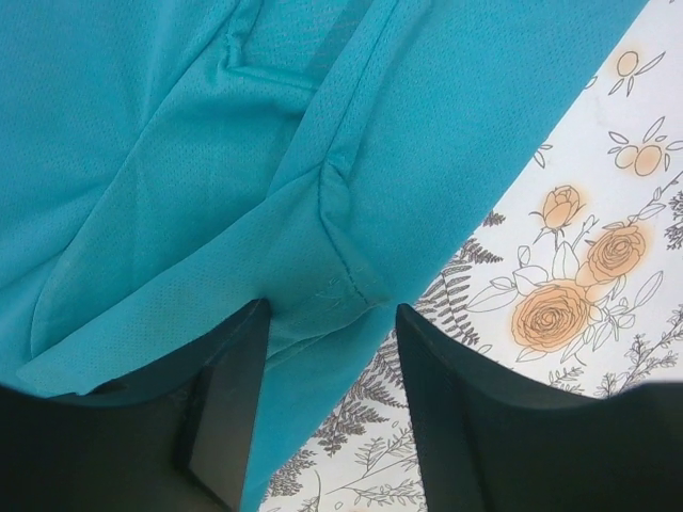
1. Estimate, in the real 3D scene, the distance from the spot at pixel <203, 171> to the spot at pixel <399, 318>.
8.5 cm
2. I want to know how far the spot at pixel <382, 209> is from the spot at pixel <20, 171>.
12.8 cm
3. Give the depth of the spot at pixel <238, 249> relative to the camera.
14.6 cm
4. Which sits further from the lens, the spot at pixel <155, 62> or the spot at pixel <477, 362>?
The spot at pixel <155, 62>
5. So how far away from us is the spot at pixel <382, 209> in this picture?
15.3 cm
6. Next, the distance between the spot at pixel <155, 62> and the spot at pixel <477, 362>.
13.0 cm
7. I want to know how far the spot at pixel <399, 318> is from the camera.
13.3 cm
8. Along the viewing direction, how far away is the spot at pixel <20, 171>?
14.5 cm
